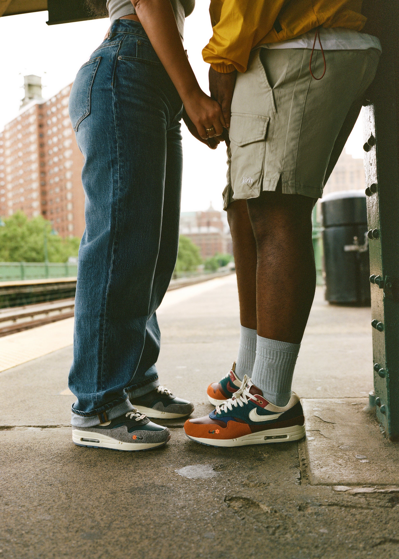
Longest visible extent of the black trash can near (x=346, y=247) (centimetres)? Maybe 90.6 cm.
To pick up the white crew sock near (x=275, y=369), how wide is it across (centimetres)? It measures about 10.0 cm.
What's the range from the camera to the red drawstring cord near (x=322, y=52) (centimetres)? That's 134.7 cm.
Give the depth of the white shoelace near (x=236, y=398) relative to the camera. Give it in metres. It's 1.467 m away.
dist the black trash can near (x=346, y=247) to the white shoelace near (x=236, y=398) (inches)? roughly 135.8 in
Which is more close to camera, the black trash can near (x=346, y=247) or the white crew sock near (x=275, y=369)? The closer one is the white crew sock.
